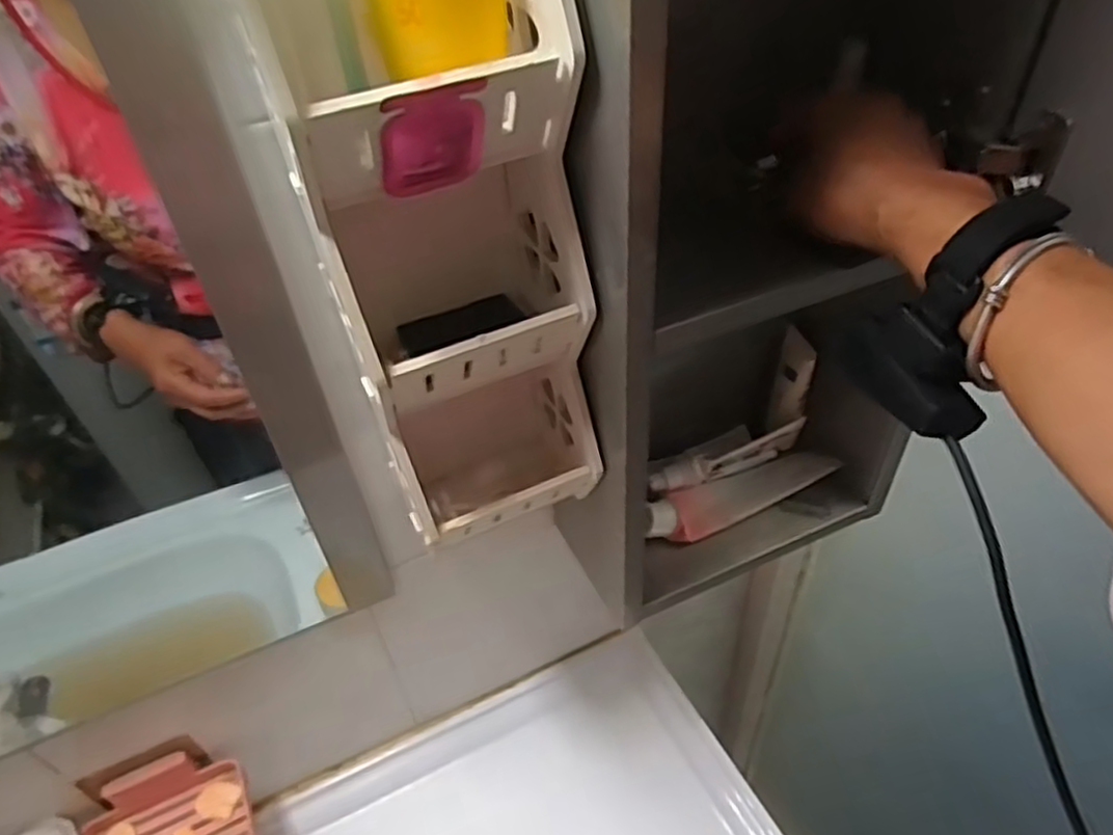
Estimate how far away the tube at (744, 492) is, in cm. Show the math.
Endpoints: (649, 525), (841, 464)
True size ≈ 16.8 cm
Size in the image = sqrt((841 - 649)^2 + (525 - 464)^2) = 201 px
Focal length ≈ 720 px
Depth = focal length * true size / size in the image = 720 * 16.8 / 201 = 60.2 cm
